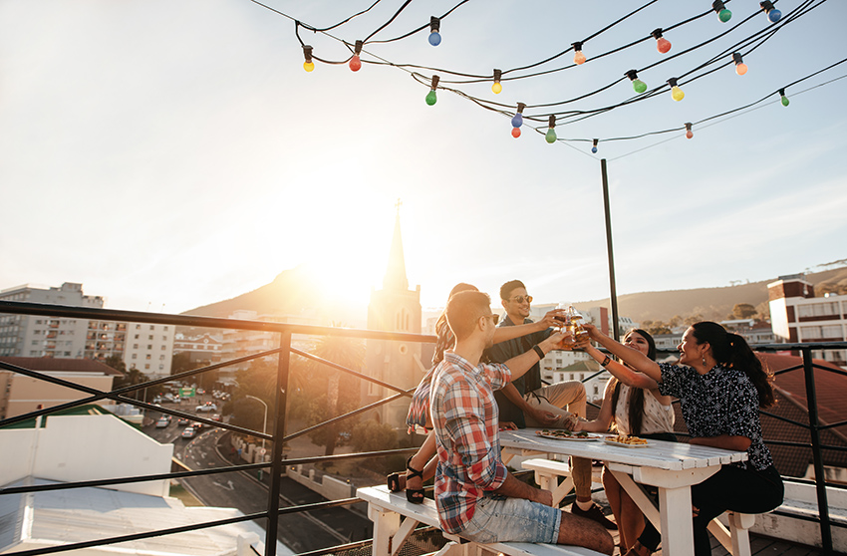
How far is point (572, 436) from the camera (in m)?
2.366
